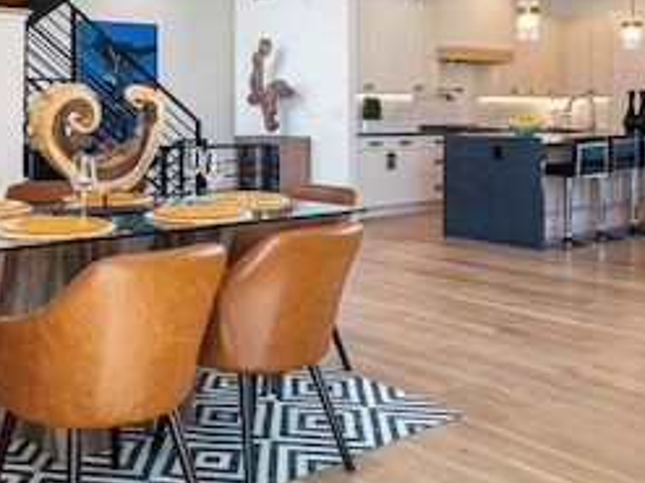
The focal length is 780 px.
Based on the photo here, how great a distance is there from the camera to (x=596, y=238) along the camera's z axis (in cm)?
732

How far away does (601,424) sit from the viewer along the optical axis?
312 cm

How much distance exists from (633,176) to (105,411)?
6863mm

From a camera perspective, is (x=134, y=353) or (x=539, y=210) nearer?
(x=134, y=353)

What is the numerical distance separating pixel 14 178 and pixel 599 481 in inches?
131

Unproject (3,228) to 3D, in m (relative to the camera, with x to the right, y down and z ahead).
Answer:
(-0.96, -0.04, 2.24)

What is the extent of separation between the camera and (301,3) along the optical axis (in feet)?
27.7

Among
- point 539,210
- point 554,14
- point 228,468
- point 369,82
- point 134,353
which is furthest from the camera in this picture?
point 554,14

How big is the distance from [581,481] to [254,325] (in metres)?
1.13

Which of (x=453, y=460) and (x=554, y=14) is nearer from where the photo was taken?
(x=453, y=460)

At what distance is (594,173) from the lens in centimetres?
713

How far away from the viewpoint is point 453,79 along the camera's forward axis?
32.9ft

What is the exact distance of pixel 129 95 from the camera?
8.89 ft

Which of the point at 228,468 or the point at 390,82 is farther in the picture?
the point at 390,82

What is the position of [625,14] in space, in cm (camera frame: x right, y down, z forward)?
(378, -294, 1030)

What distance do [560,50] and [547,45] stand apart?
0.32 metres

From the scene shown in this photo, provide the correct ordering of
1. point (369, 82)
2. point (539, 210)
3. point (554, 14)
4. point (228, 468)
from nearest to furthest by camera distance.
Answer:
point (228, 468)
point (539, 210)
point (369, 82)
point (554, 14)

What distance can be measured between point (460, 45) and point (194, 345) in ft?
27.0

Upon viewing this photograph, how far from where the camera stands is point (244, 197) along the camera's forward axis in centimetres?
314

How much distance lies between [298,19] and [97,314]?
724 centimetres

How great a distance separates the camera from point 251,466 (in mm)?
2329

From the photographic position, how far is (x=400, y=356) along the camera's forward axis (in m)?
3.81

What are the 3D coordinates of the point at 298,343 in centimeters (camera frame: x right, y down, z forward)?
(-8, 29, 238)
